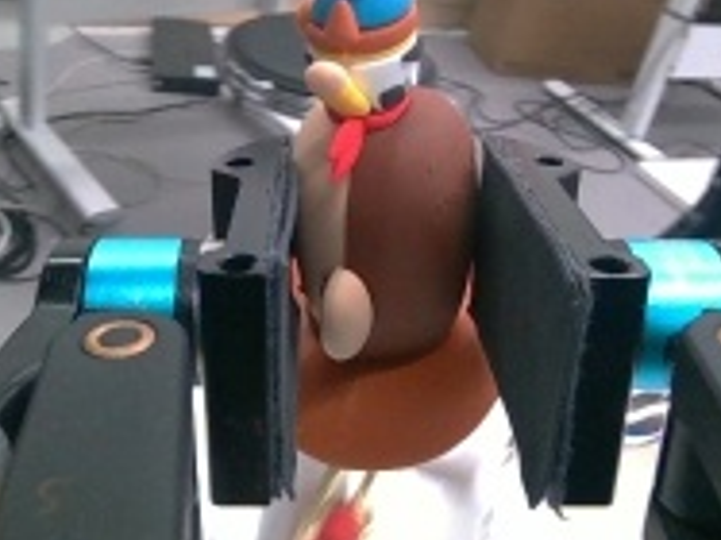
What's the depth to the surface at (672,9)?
Approximately 7.6 ft.

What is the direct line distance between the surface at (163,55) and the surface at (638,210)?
approx 4.4 ft

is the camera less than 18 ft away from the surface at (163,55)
Yes.

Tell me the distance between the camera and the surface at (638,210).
The camera is 7.4 ft from the surface at (638,210).

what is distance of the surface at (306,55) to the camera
I'd say 3.9 ft.

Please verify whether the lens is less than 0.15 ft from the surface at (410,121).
No.

